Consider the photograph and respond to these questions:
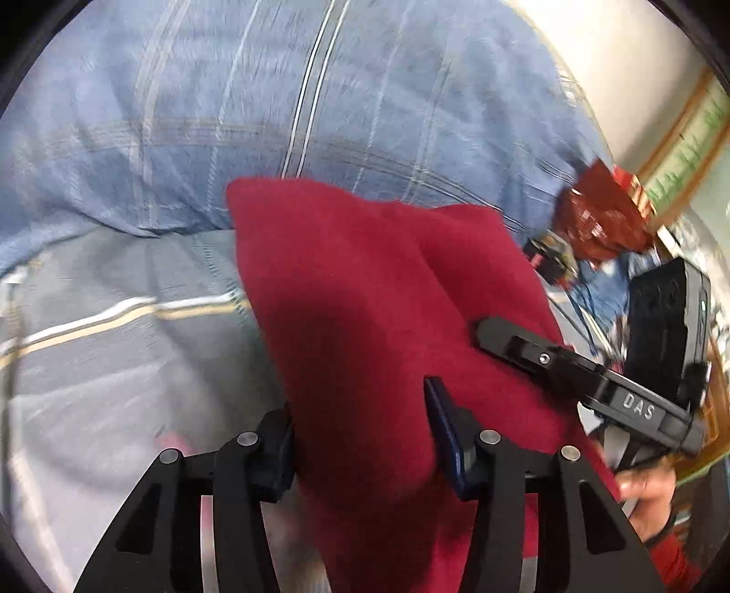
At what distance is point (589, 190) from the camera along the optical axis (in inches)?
17.03

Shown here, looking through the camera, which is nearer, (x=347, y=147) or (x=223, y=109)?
(x=223, y=109)

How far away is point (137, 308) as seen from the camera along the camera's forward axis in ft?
0.49

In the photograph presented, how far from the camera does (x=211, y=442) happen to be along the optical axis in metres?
0.13

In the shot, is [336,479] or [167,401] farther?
[167,401]

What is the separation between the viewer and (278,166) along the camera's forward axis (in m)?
0.21

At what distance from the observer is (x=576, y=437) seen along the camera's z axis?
107 millimetres

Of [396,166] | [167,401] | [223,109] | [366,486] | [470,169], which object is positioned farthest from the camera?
[470,169]

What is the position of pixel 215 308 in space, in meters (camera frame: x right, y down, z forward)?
(-0.109, -0.002, 0.179)

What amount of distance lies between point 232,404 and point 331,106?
9.68 inches

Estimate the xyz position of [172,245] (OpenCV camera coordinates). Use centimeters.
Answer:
(-17.5, -5.9, 20.2)

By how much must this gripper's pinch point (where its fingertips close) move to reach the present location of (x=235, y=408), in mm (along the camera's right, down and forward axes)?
(-79, 23, 16)

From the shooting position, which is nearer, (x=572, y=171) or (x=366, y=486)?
(x=366, y=486)

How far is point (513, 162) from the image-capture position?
1.104ft

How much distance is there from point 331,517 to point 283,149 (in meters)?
0.25

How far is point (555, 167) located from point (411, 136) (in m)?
0.35

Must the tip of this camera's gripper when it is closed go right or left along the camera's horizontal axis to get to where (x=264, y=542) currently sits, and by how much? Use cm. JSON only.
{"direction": "left", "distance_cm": 2.3}

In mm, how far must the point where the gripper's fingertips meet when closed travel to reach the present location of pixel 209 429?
97

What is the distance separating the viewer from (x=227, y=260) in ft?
0.73

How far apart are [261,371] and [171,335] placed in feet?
0.22

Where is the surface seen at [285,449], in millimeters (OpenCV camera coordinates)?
(-26, 43, 77)

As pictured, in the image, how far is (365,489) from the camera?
0.08m

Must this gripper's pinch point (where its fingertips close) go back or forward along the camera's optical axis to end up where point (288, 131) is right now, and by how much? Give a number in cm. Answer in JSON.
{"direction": "forward", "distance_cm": 6.4}

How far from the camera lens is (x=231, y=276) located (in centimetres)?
20.7

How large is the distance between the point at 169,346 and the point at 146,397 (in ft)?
0.12

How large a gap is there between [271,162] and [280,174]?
15 mm

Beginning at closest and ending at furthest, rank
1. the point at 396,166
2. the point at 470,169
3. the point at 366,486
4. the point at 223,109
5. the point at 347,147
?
the point at 366,486 → the point at 223,109 → the point at 347,147 → the point at 396,166 → the point at 470,169
